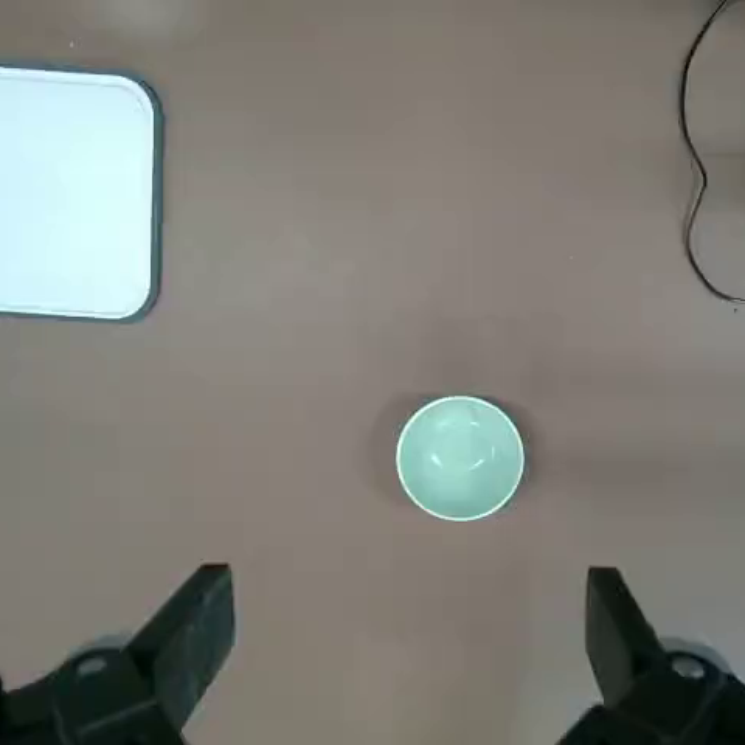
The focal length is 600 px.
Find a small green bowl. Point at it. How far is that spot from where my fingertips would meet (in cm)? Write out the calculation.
Where the fingertips would meet: at (413, 576), depth ≈ 15.6 cm
Small green bowl: at (461, 455), depth ≈ 61.7 cm
Ahead = object depth - fingertip depth = 61.7 - 15.6 = 46.1 cm
Right of the fingertips ≈ 2.5 cm
Down from the fingertips ≈ 2.5 cm
Straight-line distance = √(ahead² + right² + down²) = √(46.1² + 2.5² + 2.5²) = 46.2 cm
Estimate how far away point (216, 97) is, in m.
0.596
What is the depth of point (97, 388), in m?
0.627
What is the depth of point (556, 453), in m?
0.624
